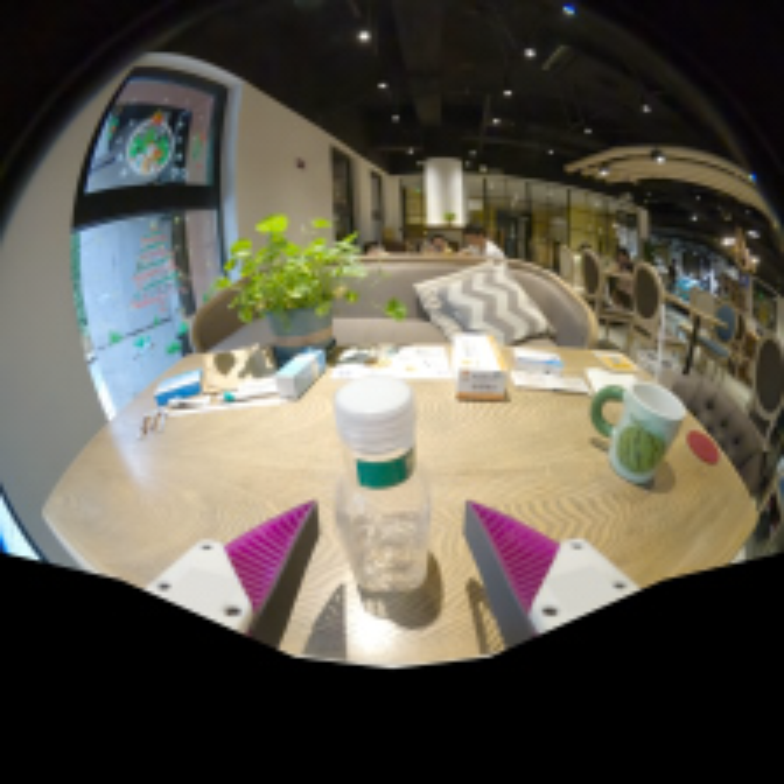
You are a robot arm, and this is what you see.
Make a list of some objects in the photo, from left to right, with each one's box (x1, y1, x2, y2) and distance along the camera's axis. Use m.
blue and white box: [154, 371, 203, 406], 0.463 m
beige sofa: [192, 256, 598, 354], 1.246 m
green potted plant: [214, 214, 406, 360], 0.487 m
blue and white box: [276, 350, 326, 399], 0.456 m
clear plastic bottle: [336, 378, 430, 592], 0.157 m
gray chevron pillow: [438, 266, 556, 346], 1.204 m
blue and white box: [514, 346, 564, 374], 0.514 m
chair: [560, 245, 584, 294], 3.135 m
chair: [581, 248, 634, 350], 2.294 m

